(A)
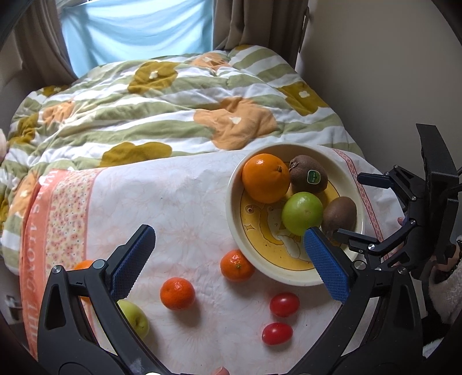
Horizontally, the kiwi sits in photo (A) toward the right.
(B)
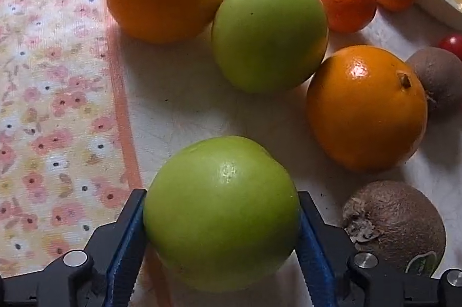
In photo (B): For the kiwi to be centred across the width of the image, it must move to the left.
